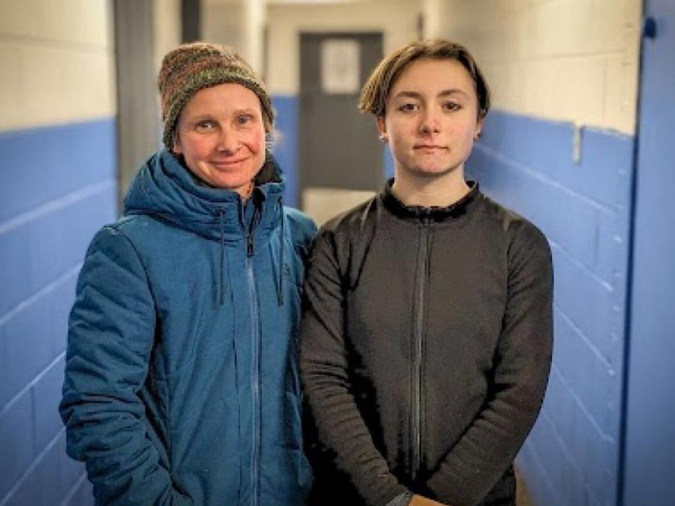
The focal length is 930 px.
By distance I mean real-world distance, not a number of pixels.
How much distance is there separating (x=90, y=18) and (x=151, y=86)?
1.59 ft

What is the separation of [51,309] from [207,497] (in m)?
1.03

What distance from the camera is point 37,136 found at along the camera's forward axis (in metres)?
2.28

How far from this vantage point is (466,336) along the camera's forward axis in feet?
5.26

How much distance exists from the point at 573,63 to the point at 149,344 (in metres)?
1.77

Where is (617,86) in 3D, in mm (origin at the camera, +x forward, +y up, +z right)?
(2337, 416, 701)

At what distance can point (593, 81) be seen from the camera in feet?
8.40

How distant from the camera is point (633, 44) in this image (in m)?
2.21

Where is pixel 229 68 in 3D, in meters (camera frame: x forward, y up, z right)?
(1.62, 0.32, -0.19)

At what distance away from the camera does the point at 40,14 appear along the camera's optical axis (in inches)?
92.3

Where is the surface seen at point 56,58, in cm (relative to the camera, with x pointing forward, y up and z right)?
(251, 52, -76)

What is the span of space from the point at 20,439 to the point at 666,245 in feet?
4.93

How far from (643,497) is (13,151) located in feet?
5.39

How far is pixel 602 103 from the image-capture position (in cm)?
247

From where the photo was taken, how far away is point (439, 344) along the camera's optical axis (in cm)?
161

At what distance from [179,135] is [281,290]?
324 mm

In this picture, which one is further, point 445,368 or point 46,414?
point 46,414

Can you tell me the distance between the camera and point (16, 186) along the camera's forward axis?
2.10 meters

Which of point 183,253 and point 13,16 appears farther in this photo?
point 13,16

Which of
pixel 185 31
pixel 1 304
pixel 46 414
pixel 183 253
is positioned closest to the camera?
pixel 183 253

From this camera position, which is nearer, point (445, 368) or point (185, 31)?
point (445, 368)

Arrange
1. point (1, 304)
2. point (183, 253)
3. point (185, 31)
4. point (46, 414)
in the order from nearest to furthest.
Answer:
1. point (183, 253)
2. point (1, 304)
3. point (46, 414)
4. point (185, 31)

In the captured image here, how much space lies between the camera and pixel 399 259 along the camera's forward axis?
1641 mm
